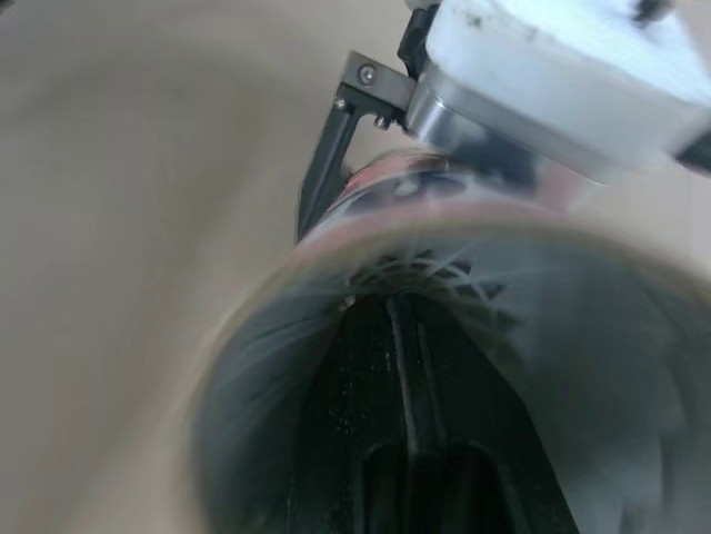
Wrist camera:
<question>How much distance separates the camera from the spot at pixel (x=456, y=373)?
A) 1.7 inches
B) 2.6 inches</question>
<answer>B</answer>
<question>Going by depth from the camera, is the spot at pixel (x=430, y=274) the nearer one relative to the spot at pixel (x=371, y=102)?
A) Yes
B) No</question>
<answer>A</answer>
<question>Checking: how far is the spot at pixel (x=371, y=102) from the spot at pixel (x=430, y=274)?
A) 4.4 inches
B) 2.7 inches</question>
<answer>B</answer>
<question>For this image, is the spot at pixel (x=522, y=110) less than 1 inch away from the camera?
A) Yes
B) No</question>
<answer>B</answer>
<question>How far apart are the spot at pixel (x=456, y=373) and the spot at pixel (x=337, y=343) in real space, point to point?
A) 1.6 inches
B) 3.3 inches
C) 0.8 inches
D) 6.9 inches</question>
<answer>C</answer>
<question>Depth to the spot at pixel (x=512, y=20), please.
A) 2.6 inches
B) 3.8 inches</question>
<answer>A</answer>
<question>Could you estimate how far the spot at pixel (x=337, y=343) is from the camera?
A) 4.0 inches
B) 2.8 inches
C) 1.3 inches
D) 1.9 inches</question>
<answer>B</answer>
